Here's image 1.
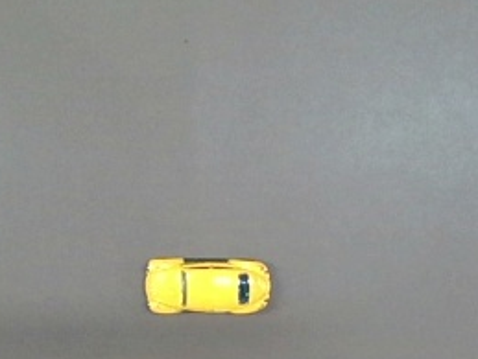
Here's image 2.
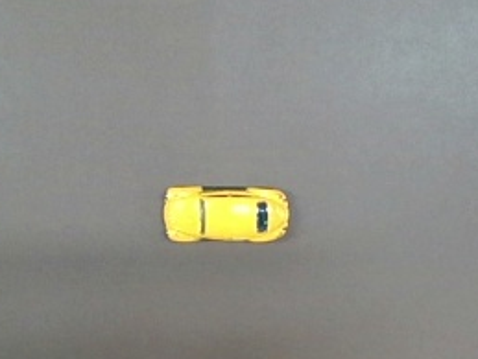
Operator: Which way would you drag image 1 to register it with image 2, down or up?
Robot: up
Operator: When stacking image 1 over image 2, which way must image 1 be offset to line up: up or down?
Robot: up
